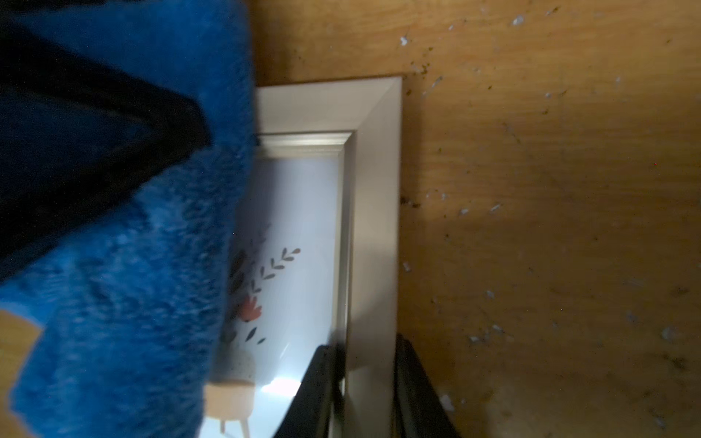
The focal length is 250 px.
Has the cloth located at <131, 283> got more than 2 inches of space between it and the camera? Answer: yes
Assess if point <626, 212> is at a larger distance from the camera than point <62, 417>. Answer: yes
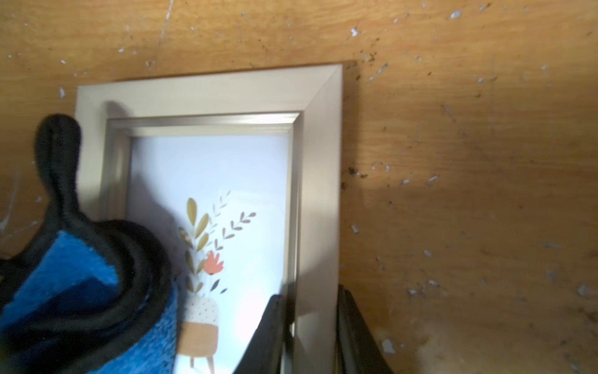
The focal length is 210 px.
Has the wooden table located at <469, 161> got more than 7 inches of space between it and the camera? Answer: no
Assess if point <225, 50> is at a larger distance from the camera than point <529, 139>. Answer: yes
